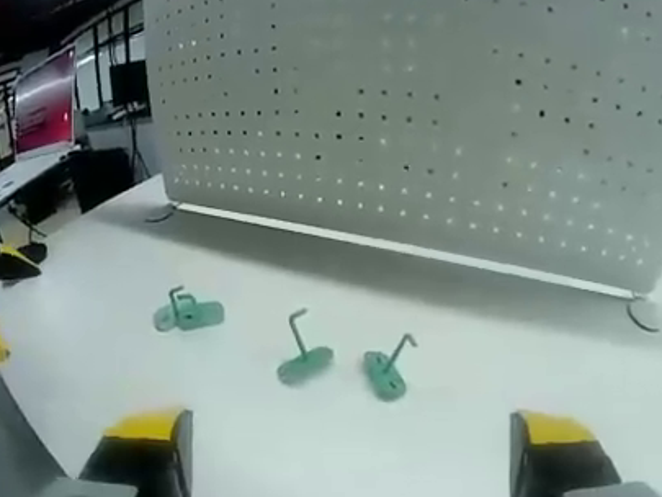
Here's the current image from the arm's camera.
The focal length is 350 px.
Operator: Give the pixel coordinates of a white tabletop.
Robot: (456,440)
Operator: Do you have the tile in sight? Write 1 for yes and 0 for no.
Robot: 0
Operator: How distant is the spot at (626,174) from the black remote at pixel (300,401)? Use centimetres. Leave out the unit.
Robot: can't see any black remote
